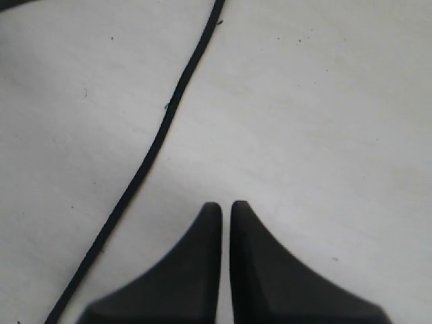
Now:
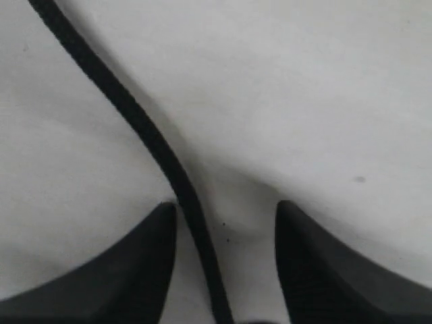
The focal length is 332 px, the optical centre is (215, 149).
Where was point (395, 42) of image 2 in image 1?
[355, 185]
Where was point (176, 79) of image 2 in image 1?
[239, 185]
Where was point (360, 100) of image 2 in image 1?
[336, 212]
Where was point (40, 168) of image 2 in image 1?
[158, 221]
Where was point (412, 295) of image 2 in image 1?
on the gripper
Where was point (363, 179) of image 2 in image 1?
[336, 259]
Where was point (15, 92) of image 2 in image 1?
[156, 178]
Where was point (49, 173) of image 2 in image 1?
[162, 224]
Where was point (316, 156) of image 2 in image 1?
[310, 240]
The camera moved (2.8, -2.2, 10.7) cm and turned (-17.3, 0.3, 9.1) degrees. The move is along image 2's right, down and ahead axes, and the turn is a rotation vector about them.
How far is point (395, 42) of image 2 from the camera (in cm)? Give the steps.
Match in image 1: (355, 185)
Lens distortion: small
Without the rotation = (355, 185) rotated by (17.3, -0.3, -9.1) degrees = (352, 61)
Parallax in x = 352 - 395 = -43 px
Pixels from centre = 352 - 215 = 137 px
Depth = (focal length * move right - pixels from centre * move ahead) / parallax = (332 * 2.8 - 137 * 10.7) / (-43) = (929.6 - 1465.9) / (-43) = -536.3 / (-43) = 12.5 cm
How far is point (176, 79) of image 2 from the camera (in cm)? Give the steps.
Match in image 1: (239, 185)
Lens distortion: small
Without the rotation = (239, 185) rotated by (17.3, -0.3, -9.1) degrees = (235, 80)
Parallax in x = 235 - 176 = 59 px
Pixels from centre = 235 - 215 = 20 px
Depth = (focal length * move right - pixels from centre * move ahead) / parallax = (332 * 2.8 - 20 * 10.7) / 59 = (929.6 - 214) / 59 = 715.6 / 59 = 12.1 cm
